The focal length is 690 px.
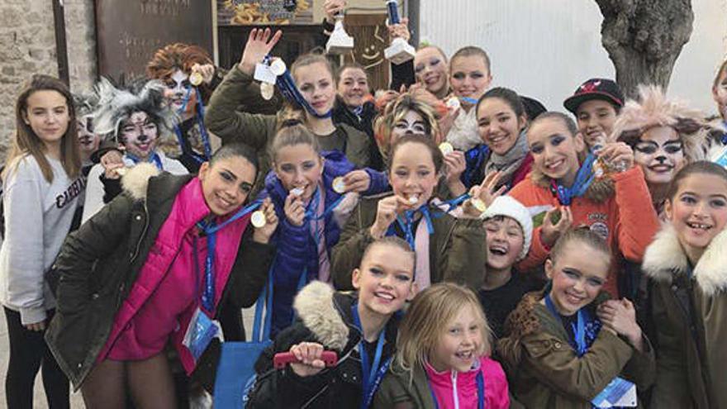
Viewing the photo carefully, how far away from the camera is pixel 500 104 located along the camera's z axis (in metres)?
3.61

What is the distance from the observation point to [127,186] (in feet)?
9.81

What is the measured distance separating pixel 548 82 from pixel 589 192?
7.64m

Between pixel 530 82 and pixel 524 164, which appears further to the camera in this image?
pixel 530 82

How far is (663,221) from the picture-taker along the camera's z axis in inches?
121

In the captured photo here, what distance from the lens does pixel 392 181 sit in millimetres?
3188

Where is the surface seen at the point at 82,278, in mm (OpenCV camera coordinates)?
(-1191, 315, 2930)

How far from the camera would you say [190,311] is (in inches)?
124

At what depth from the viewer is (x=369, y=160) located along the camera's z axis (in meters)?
3.89

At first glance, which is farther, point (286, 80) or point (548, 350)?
point (286, 80)

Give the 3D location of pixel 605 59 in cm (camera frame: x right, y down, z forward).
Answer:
(371, -223, 1063)

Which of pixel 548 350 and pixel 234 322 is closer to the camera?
pixel 548 350

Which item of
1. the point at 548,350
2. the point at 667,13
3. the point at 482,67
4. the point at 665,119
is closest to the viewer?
the point at 548,350

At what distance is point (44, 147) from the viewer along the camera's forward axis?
347cm

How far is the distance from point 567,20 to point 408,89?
685cm

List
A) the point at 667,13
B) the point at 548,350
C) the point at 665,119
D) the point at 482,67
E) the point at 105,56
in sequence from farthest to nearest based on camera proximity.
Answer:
the point at 105,56 → the point at 667,13 → the point at 482,67 → the point at 665,119 → the point at 548,350

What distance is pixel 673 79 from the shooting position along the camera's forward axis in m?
10.7

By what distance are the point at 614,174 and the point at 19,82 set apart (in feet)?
28.2

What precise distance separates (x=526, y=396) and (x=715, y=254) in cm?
93

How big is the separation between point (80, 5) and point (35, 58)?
926 mm

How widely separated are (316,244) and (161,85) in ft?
5.25

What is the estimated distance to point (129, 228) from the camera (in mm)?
2967

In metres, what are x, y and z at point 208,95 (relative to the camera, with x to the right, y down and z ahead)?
(-1.01, -0.71, 4.51)
